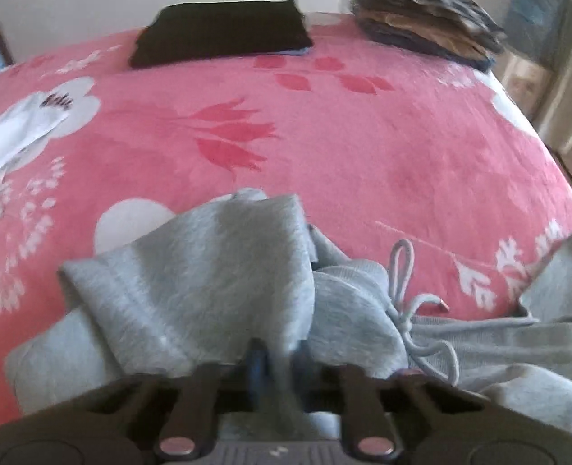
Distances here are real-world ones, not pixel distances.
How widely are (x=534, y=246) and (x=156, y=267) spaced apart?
345 millimetres

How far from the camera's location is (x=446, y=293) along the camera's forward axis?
9.96 inches

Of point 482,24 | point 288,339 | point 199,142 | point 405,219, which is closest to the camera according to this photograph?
point 288,339

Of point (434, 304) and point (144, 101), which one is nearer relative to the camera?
point (434, 304)

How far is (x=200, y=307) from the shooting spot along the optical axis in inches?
6.58

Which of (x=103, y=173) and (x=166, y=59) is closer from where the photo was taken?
(x=103, y=173)

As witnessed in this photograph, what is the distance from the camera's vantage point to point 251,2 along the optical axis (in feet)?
1.872

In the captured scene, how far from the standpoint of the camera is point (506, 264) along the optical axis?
0.887ft

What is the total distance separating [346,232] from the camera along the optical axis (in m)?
0.283

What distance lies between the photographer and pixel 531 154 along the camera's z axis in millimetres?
365

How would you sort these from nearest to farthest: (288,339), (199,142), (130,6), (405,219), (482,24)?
(288,339) < (405,219) < (199,142) < (482,24) < (130,6)

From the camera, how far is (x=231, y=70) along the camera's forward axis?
0.454 meters

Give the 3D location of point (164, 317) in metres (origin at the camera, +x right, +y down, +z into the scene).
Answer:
(-0.064, 0.044, 0.168)

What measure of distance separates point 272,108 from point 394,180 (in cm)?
16.9

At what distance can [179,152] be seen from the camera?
34.4 centimetres

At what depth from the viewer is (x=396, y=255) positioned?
0.265m

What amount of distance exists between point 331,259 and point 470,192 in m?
0.201

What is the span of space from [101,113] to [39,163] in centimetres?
10.9

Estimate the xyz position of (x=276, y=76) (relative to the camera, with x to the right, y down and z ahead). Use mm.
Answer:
(-12, -217, 438)

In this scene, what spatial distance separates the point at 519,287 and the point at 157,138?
15.97 inches

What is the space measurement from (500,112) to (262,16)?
43.1 cm

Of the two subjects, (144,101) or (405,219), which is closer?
(405,219)

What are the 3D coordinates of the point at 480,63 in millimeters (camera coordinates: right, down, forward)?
(353, -321, 495)
